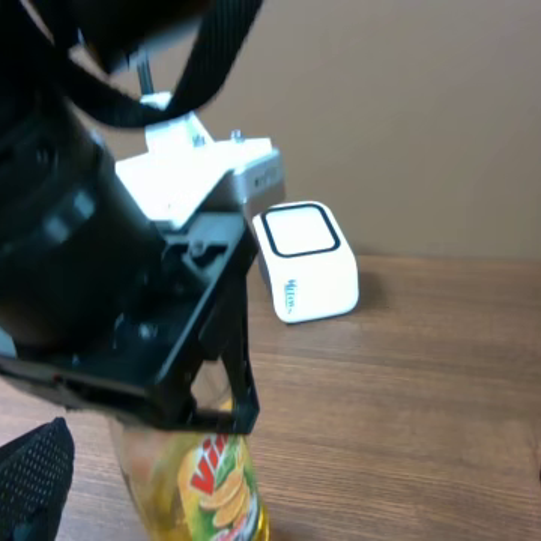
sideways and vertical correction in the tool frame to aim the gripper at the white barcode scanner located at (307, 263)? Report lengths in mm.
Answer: 3 mm left and 124 mm down
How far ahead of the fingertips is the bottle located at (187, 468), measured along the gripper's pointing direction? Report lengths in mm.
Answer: approx. 71 mm
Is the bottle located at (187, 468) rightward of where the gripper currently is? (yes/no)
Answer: no
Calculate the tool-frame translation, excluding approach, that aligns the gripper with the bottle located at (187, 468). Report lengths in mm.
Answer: 48 mm left and 82 mm down
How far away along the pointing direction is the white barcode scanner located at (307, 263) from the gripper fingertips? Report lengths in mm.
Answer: approx. 369 mm
